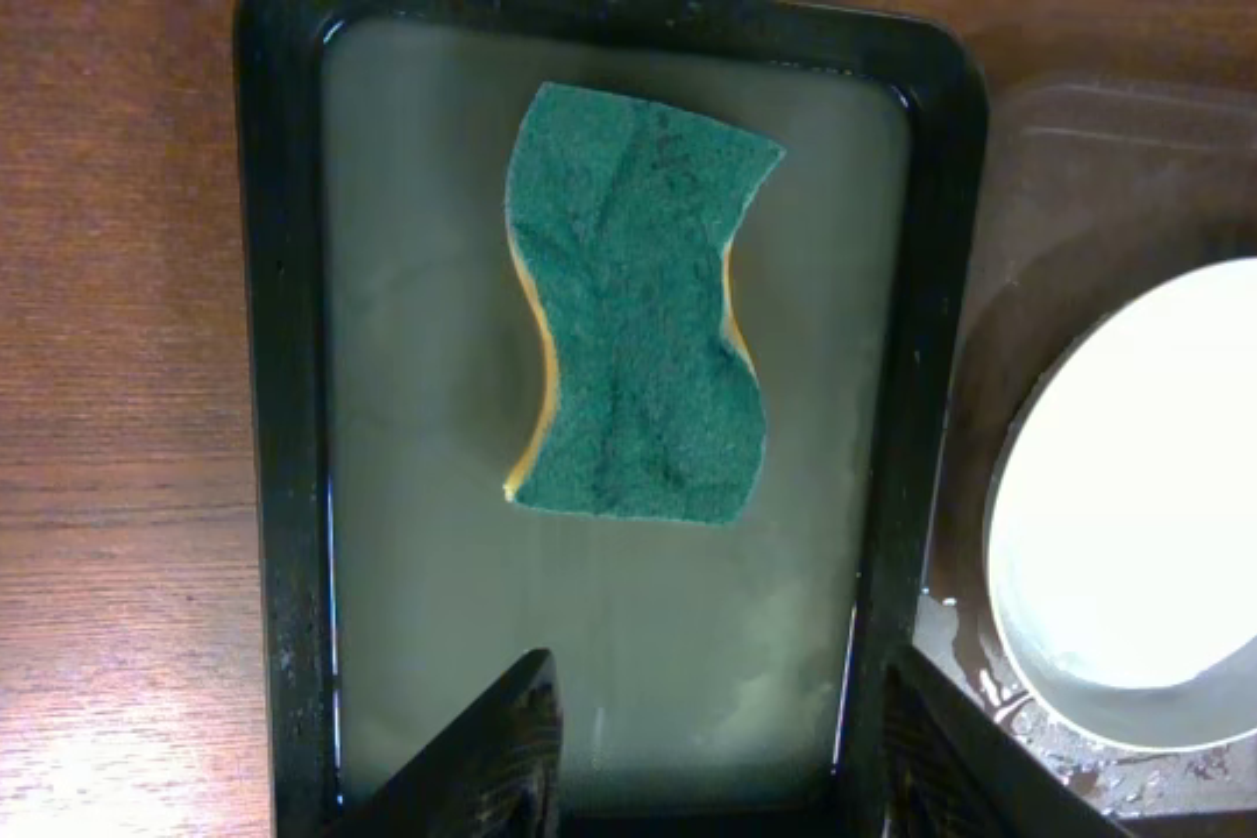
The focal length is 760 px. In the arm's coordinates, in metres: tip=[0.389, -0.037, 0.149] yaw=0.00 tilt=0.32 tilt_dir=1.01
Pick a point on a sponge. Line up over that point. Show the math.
Sponge: pixel (638, 175)
Spot straight below the gripper: (647, 453)
Error right in the picture ≈ -0.001 m
Error up in the picture ≈ 0.077 m
Picture right, in the arm's axes = (cos(yaw), sin(yaw)) = (cos(0.00), sin(0.00)) = (1.000, 0.000)
Picture up, in the arm's axes = (-sin(yaw), cos(yaw)) = (0.000, 1.000)
Move = error right · picture right + error up · picture up = -0.001 · (1.000, 0.000) + 0.077 · (0.000, 1.000) = (-0.001, 0.077) m
New position = tip + move = (0.389, -0.037) + (-0.001, 0.077) = (0.388, 0.040) m
Length of the move = √((-0.001)² + 0.077²) = 0.077 m
Lined up to begin with (within 0.02 m)? 0.077 ≥ 0.02, so no
